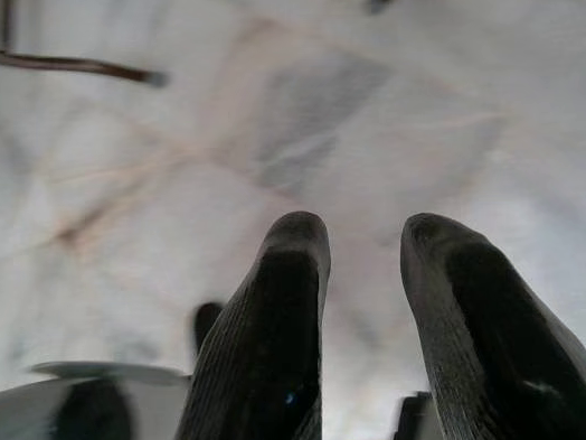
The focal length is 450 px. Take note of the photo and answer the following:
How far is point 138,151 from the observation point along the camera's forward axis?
759mm

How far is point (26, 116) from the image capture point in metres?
0.816

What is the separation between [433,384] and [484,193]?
574 mm

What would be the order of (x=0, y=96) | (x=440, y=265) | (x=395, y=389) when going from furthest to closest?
1. (x=0, y=96)
2. (x=395, y=389)
3. (x=440, y=265)

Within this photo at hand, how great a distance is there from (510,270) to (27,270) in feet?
2.860

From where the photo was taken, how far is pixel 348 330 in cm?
61.6

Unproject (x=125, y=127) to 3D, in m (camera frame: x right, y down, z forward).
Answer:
(-0.287, -0.160, 0.769)

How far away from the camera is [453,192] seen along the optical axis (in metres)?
0.607

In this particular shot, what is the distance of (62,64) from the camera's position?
688 mm

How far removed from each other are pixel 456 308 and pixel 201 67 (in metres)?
0.763

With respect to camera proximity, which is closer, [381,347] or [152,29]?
[381,347]

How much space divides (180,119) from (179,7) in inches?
8.08

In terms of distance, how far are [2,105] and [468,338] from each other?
3.219 feet

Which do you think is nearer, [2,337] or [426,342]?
[426,342]

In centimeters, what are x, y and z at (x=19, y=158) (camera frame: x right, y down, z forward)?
(-49.3, -11.2, 81.2)

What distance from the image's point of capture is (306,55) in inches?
28.33

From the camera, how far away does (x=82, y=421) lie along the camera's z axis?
0.940 feet

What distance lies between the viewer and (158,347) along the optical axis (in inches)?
27.11

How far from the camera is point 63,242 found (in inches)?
30.36

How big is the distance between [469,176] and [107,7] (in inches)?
27.17

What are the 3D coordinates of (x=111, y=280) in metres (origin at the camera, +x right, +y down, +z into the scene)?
(-0.292, 0.096, 0.735)

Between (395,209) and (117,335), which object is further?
(117,335)

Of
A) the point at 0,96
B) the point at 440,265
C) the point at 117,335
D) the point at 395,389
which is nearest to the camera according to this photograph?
the point at 440,265
